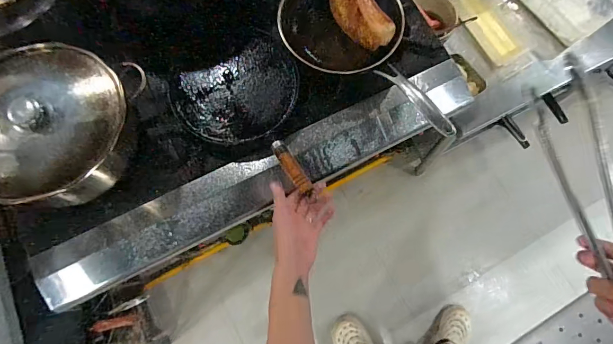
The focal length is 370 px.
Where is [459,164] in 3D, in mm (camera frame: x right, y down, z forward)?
(592, -29, 1365)

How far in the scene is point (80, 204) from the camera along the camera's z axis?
0.683m

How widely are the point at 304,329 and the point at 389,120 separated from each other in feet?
1.392

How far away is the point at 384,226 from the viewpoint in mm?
1376

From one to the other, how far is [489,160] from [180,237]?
1.136m

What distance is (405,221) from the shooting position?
4.544 feet

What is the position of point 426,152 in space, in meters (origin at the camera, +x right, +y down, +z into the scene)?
(0.461, -0.075, 1.354)

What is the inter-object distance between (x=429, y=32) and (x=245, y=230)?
935mm

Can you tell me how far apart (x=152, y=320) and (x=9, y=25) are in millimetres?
979

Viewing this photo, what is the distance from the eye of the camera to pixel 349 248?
1386mm

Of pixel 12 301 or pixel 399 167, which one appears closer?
pixel 12 301

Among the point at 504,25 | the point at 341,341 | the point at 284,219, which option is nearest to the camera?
the point at 284,219

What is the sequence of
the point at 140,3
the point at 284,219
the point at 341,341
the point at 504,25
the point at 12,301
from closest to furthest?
the point at 284,219 < the point at 140,3 < the point at 12,301 < the point at 504,25 < the point at 341,341

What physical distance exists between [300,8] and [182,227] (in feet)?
1.578

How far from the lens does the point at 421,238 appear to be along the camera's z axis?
4.568ft

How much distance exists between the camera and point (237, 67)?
0.747 metres

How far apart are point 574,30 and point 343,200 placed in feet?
2.950

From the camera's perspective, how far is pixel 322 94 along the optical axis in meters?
0.750

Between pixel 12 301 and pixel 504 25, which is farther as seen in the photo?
pixel 504 25

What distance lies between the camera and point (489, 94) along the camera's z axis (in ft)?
3.007

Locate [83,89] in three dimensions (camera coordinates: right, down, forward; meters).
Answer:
(-0.351, -0.132, 0.623)

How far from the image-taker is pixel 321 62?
74.5 cm

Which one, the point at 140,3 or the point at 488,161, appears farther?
the point at 488,161
